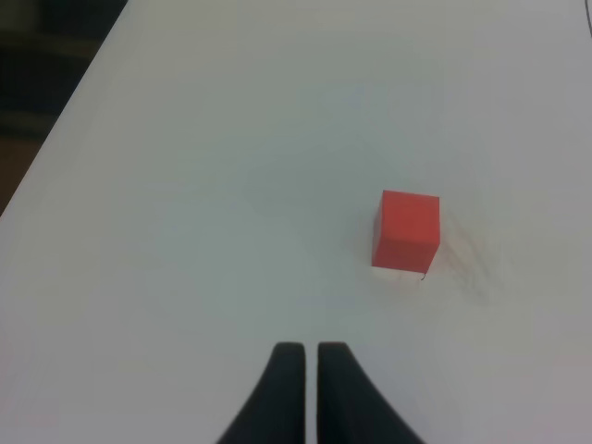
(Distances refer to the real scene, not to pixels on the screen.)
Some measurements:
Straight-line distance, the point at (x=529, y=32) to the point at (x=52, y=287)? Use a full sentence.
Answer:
Between the point at (x=529, y=32) and the point at (x=52, y=287), the distance is 49.0 cm.
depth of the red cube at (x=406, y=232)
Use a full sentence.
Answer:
The scene depth at the red cube at (x=406, y=232) is 36.3 cm.
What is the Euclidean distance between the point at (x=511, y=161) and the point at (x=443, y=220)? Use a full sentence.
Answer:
A straight line from the point at (x=511, y=161) to the point at (x=443, y=220) would be 8.8 cm long.
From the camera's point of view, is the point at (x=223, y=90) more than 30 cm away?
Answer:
yes
